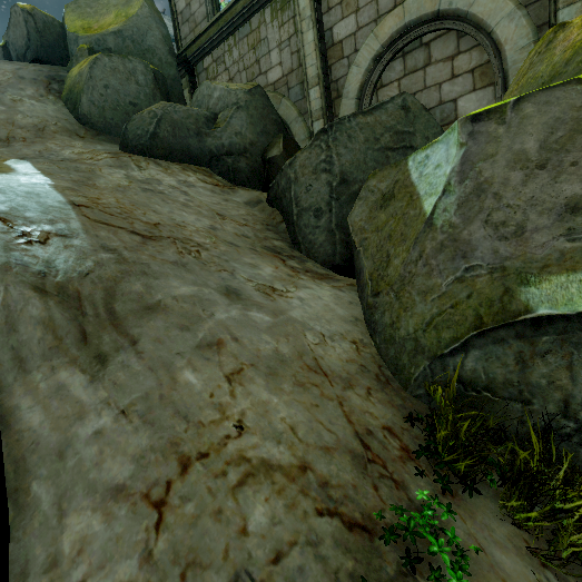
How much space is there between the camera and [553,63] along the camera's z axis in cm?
434

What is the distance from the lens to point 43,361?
2379 millimetres

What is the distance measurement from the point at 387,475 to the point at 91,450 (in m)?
1.86

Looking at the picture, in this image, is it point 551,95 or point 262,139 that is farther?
point 262,139

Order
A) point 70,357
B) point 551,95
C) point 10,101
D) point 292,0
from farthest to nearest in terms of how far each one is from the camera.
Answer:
point 292,0 → point 10,101 → point 551,95 → point 70,357

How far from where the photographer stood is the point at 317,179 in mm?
5711

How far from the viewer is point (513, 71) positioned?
6.74 metres

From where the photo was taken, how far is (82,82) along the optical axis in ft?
28.9

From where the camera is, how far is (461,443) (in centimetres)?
248

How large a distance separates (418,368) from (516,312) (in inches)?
33.0

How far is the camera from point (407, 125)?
19.3 ft

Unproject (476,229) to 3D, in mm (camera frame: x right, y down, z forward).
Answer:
(1534, -502, 3101)

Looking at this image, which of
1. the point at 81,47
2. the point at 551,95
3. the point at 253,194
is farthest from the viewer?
the point at 81,47

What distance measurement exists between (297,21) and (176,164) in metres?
4.97

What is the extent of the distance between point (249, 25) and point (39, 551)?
41.5ft

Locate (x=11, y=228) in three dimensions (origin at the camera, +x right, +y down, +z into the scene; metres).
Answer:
(-2.57, -0.57, 3.12)

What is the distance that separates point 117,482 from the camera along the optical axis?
1.93m

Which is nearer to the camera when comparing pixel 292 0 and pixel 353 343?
pixel 353 343

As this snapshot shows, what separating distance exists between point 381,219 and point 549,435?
2508 millimetres

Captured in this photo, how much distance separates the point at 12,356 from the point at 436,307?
3.29m

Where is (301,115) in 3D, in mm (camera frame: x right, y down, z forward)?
(232, -4719, 9811)

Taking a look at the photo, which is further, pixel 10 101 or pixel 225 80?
pixel 225 80

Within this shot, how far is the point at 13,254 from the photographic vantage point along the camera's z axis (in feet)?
9.42
